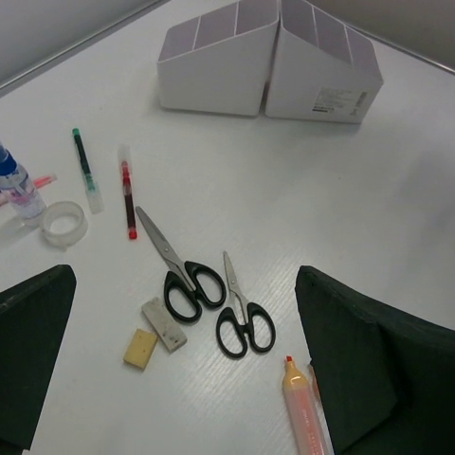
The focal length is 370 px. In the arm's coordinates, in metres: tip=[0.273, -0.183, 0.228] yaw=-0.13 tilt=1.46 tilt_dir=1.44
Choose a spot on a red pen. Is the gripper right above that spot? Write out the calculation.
Red pen: at (124, 151)
Spot straight below the gripper: (191, 385)
Gap right in the image ≈ -0.089 m
Gap up in the image ≈ 0.291 m
Image right, in the arm's axes = (cos(yaw), sin(yaw)) = (cos(-0.13), sin(-0.13)) = (0.992, -0.130)
Image up, in the arm's axes = (-sin(yaw), cos(yaw)) = (0.130, 0.992)
Move = gap right · image right + gap up · image up = -0.089 · (0.992, -0.130) + 0.291 · (0.130, 0.992) = (-0.050, 0.300) m
Target = tip + move = (0.273, -0.183) + (-0.050, 0.300) = (0.223, 0.117) m
Distance to move = √((-0.050)² + 0.300²) = 0.304 m
Lined up (within 0.02 m)? 0.304 ≥ 0.02, so no
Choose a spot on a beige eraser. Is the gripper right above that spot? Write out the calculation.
Beige eraser: at (139, 351)
Spot straight below the gripper: (191, 385)
Gap right in the image ≈ -0.048 m
Gap up in the image ≈ 0.029 m
Image right, in the arm's axes = (cos(yaw), sin(yaw)) = (cos(-0.13), sin(-0.13)) = (0.992, -0.130)
Image up, in the arm's axes = (-sin(yaw), cos(yaw)) = (0.130, 0.992)
Move = gap right · image right + gap up · image up = -0.048 · (0.992, -0.130) + 0.029 · (0.130, 0.992) = (-0.044, 0.035) m
Target = tip + move = (0.273, -0.183) + (-0.044, 0.035) = (0.229, -0.148) m
Distance to move = √((-0.044)² + 0.035²) = 0.056 m
Lined up (within 0.02 m)? 0.056 ≥ 0.02, so no
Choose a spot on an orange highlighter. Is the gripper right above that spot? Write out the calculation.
Orange highlighter: at (297, 391)
Spot straight below the gripper: (191, 385)
Gap right in the image ≈ 0.097 m
Gap up in the image ≈ -0.007 m
Image right, in the arm's axes = (cos(yaw), sin(yaw)) = (cos(-0.13), sin(-0.13)) = (0.992, -0.130)
Image up, in the arm's axes = (-sin(yaw), cos(yaw)) = (0.130, 0.992)
Move = gap right · image right + gap up · image up = 0.097 · (0.992, -0.130) + (-0.007) · (0.130, 0.992) = (0.095, -0.020) m
Target = tip + move = (0.273, -0.183) + (0.095, -0.020) = (0.368, -0.203) m
Distance to move = √(0.095² + (-0.020)²) = 0.097 m
Lined up (within 0.02 m)? 0.097 ≥ 0.02, so no
